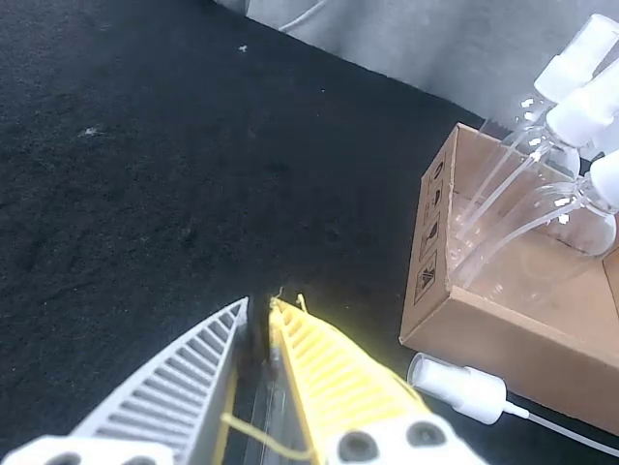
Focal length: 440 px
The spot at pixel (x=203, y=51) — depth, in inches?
15.0 in
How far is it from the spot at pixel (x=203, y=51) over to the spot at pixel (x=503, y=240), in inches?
11.3 in
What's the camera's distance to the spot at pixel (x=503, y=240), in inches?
9.8 in
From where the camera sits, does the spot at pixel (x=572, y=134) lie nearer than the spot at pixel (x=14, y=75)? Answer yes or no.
Yes
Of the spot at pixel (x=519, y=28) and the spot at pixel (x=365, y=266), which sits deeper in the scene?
The spot at pixel (x=519, y=28)
